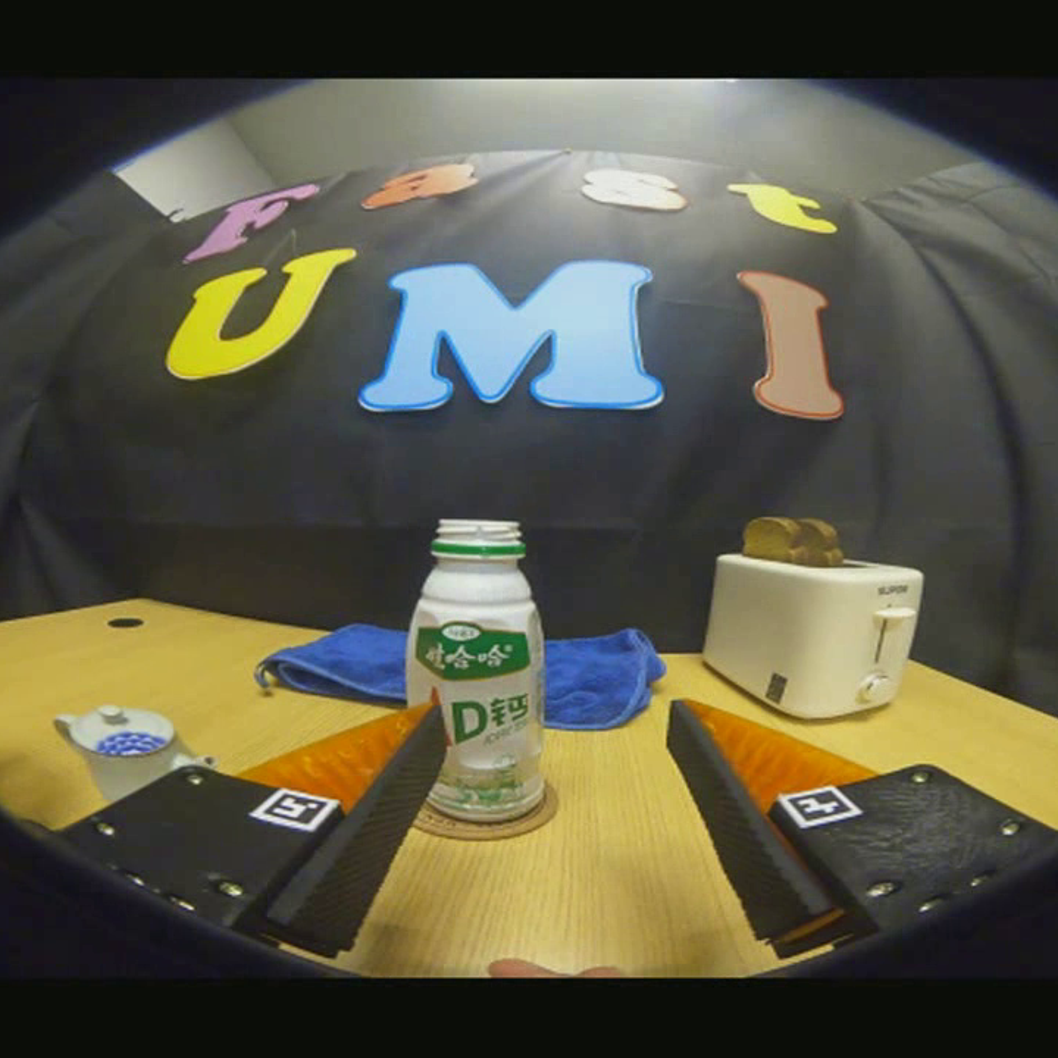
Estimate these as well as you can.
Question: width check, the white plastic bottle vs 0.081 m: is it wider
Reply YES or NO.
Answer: NO

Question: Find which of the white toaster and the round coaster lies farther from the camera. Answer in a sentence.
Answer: Measured from the camera, the farther of the white toaster and the round coaster is the white toaster.

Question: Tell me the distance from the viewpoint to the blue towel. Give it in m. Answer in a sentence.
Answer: From the lens, the blue towel is about 0.362 m away.

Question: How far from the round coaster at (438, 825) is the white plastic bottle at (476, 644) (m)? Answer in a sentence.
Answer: The distance of the white plastic bottle at (476, 644) from the round coaster at (438, 825) is about 0.120 m.

